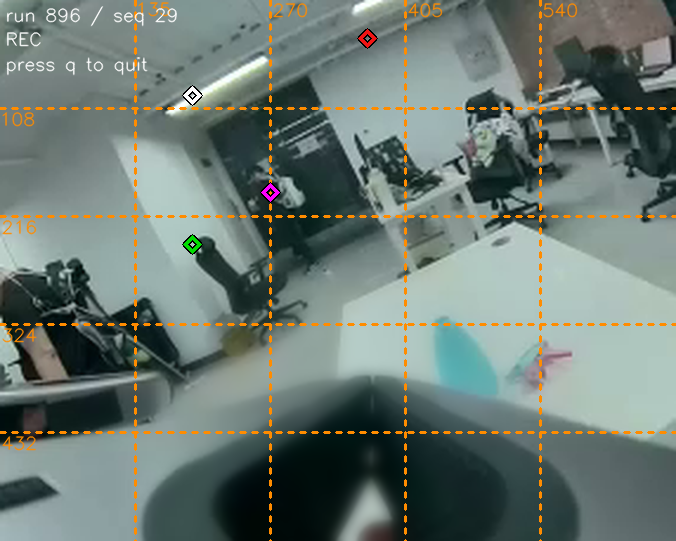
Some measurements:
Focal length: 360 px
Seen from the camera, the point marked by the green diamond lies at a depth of 3.7 m.
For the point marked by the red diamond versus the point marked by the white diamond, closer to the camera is the point marked by the white diamond.
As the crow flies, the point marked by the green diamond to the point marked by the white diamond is 1.6 m.
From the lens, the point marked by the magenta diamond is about 4.9 m away.
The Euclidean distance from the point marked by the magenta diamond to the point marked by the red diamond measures 2.5 m.
